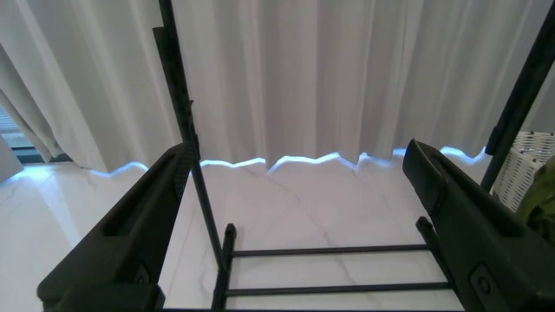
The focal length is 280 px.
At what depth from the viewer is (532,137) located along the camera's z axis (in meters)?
0.736

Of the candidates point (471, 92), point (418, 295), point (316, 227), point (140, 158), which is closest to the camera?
point (418, 295)

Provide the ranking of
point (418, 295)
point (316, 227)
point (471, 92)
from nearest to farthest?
point (418, 295) → point (316, 227) → point (471, 92)

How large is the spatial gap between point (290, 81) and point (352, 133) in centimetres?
38.7

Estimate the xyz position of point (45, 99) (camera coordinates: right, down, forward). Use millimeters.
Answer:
(-1049, -264, 1263)

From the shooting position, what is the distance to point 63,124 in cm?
132.8

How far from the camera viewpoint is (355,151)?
4.514 feet

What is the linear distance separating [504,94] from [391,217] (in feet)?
2.516

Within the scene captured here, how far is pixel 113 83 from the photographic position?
4.015 feet

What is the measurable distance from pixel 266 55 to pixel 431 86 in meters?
0.742

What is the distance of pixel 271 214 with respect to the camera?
3.820 feet

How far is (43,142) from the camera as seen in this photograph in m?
1.393

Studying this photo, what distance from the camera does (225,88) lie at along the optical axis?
1.251 meters

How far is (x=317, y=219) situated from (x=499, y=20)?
41.86 inches

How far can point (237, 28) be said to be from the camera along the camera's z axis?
1.122 m

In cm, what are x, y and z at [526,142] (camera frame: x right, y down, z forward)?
(66.1, -3.9, 73.8)

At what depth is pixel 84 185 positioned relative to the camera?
135.4 cm

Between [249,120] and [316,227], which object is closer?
[316,227]

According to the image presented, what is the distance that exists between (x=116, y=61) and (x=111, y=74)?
70 millimetres

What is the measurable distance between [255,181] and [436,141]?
35.94 inches

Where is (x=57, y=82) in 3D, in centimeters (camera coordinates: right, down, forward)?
(-94.2, -32.1, 119.8)

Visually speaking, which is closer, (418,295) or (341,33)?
(418,295)
